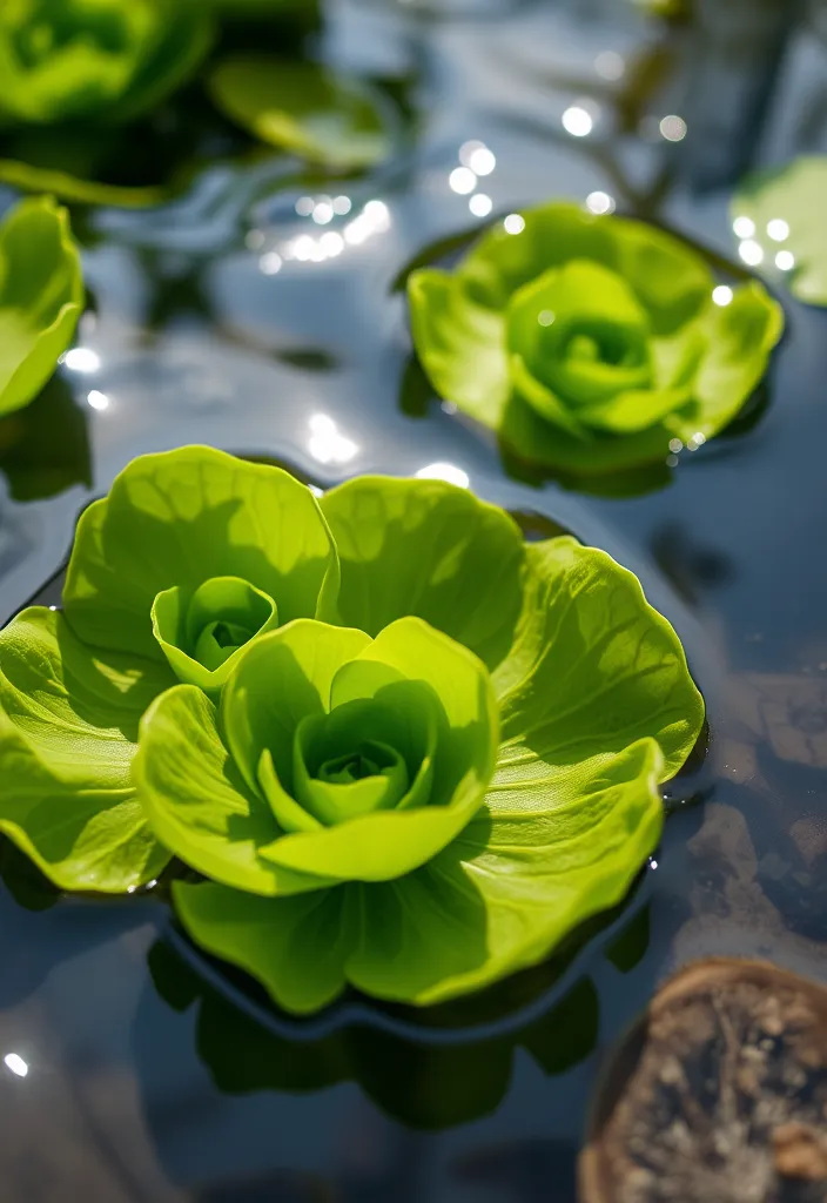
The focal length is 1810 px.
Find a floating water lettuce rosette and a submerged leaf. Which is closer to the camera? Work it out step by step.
Floating water lettuce rosette: pixel (589, 341), depth ≈ 48.0 cm
Submerged leaf: pixel (303, 109), depth ≈ 56.7 cm
Depths: 48.0 < 56.7
Closer to the camera: floating water lettuce rosette
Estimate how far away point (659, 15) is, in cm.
60.8
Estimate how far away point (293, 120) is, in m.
0.562
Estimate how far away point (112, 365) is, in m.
0.500
